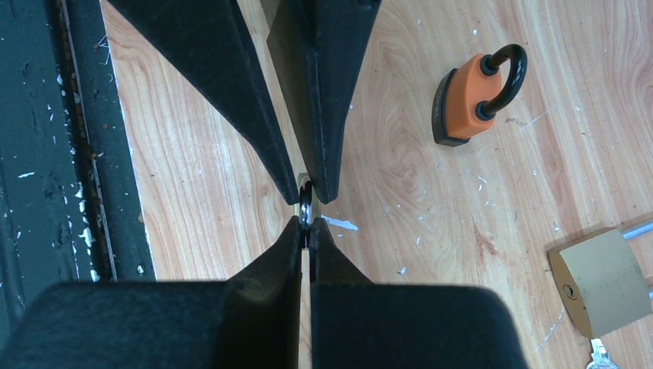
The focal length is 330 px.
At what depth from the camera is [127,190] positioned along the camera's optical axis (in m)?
0.204

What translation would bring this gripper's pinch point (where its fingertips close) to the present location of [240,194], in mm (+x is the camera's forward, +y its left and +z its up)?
(53, 44, 12)

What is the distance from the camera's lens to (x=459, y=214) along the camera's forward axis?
0.213 m

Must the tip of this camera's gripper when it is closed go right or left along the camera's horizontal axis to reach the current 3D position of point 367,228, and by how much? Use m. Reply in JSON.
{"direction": "right", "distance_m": 0.034}

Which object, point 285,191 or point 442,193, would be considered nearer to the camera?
point 285,191

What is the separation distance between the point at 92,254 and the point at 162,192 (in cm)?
5.4

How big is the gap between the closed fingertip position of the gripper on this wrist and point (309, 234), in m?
0.030

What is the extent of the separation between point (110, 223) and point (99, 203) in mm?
14

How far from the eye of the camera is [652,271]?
22.1 centimetres

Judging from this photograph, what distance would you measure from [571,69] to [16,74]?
358 mm

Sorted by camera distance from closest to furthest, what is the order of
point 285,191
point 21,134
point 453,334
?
point 453,334
point 285,191
point 21,134

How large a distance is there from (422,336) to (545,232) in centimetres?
23.2

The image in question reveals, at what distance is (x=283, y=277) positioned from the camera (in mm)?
80

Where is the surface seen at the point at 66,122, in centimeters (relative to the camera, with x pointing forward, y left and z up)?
(19.7, 15.5, 3.6)

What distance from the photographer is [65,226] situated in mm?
193

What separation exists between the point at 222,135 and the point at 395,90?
0.376 feet

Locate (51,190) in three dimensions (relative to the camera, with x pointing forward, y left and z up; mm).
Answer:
(193, 160, -4)

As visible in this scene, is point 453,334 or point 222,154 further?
point 222,154

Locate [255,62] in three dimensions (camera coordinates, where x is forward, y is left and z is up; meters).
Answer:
(0.074, 0.015, 0.027)

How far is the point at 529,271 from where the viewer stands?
213 mm

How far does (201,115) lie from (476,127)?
0.525ft

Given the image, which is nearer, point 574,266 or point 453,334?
point 453,334

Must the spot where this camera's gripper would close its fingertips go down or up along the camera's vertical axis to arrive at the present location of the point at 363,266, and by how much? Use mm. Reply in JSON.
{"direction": "down", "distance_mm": 32}

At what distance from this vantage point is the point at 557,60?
228 mm

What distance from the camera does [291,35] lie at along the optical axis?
81 mm

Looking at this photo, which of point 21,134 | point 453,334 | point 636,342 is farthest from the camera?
point 636,342

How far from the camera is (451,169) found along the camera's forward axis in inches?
8.45
